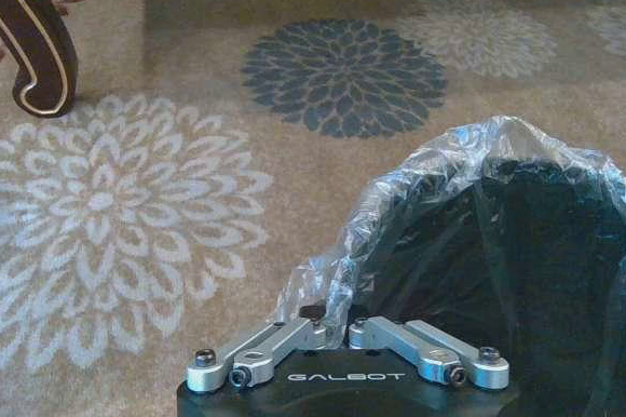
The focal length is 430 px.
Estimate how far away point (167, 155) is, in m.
0.62
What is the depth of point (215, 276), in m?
0.51
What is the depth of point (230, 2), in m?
0.91
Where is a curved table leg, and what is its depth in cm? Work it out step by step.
Position in the image: (28, 38)
Edge pixels: (1, 38), (57, 11)
Apparent size = sqrt((57 - 1)^2 + (38 - 11)^2) = 62 px
Real size ≈ 7.9 cm
Depth = focal length * real size / apparent size = 430 * 7.9 / 62 = 54.8 cm
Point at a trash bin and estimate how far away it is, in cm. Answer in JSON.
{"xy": [525, 296], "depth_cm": 23.3}
